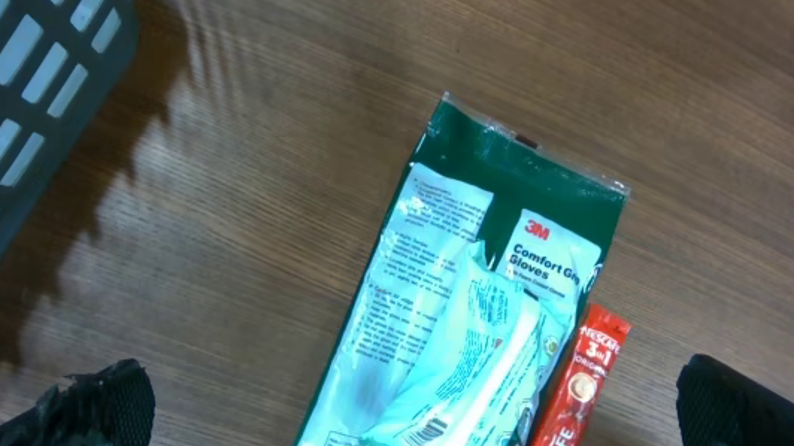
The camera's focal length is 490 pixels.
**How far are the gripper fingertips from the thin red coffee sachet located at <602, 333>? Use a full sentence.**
The straight-line distance between the gripper tips and the thin red coffee sachet located at <602, 333> is 9.5 in.

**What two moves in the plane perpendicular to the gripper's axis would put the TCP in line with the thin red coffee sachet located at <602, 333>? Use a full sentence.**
The alignment correction needed for the thin red coffee sachet located at <602, 333> in gripper coordinates is 4.4 in to the right and 5.0 in down.

